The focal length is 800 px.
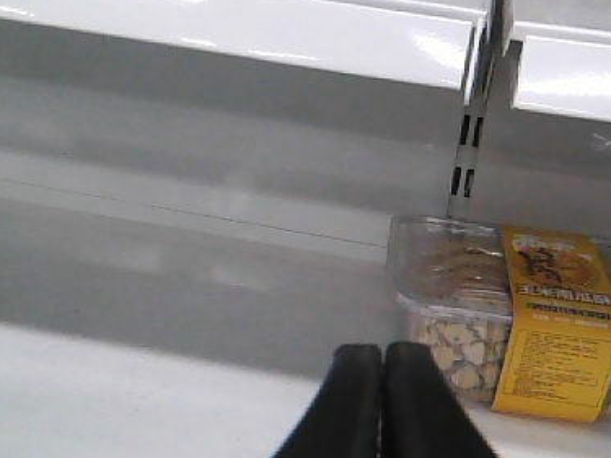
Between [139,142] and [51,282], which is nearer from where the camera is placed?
[51,282]

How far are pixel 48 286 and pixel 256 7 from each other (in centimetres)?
43.1

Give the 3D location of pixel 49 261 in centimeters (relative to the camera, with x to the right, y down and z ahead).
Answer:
(-22.3, 2.8, 73.7)

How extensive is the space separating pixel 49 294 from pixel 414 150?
1.088 feet

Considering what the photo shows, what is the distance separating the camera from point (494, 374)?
1.805ft

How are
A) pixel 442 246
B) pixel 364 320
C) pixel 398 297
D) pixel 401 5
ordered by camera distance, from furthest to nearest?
pixel 364 320
pixel 442 246
pixel 398 297
pixel 401 5

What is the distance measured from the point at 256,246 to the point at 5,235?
22.8cm

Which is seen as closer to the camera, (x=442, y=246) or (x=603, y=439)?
(x=603, y=439)

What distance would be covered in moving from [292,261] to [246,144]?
4.68 inches

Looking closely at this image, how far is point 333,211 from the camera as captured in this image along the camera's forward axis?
0.766 metres

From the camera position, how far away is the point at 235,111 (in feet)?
2.474

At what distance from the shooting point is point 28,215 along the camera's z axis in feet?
2.677

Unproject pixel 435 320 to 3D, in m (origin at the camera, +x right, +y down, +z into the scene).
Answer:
(0.088, 0.062, 0.542)

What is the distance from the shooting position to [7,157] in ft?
2.746

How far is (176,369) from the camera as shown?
0.599 meters

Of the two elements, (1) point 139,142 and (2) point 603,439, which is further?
(1) point 139,142

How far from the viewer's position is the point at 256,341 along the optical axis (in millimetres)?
638

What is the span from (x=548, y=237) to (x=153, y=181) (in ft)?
1.277

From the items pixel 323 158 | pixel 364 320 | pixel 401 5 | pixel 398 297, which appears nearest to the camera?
pixel 401 5

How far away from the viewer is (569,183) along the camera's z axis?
0.693m

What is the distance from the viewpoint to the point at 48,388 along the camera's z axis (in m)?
0.570

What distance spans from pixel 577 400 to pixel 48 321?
0.399 meters

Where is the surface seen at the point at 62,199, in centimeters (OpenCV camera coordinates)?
(-24.2, -3.0, 83.7)
